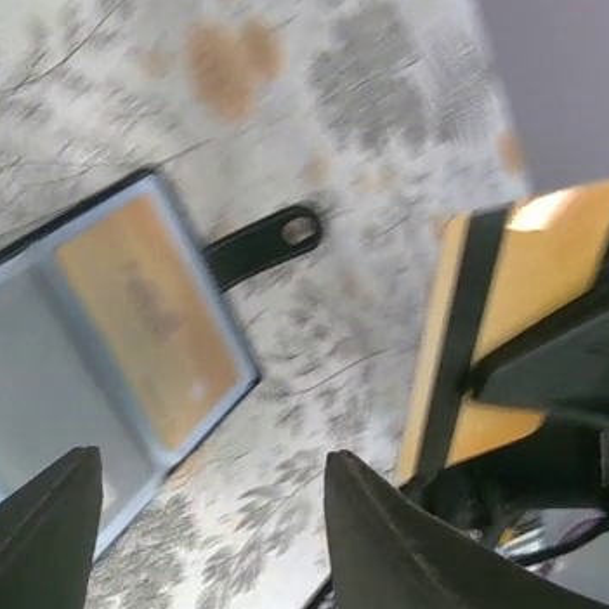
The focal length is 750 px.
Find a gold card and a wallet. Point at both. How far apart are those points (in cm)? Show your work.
Gold card: at (125, 268), depth ~ 27.0 cm
Wallet: at (75, 346), depth ~ 24.9 cm
Gap across the image ~ 3.2 cm
Depth gap = 27.0 - 24.9 = 2.1 cm
Total distance = sqrt(gap across the image**2 + depth gap**2) = sqrt(3.2**2 + 2.1**2) = 3.8 cm
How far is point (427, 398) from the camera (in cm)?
19.7
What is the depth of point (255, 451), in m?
0.33
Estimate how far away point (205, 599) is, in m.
0.29
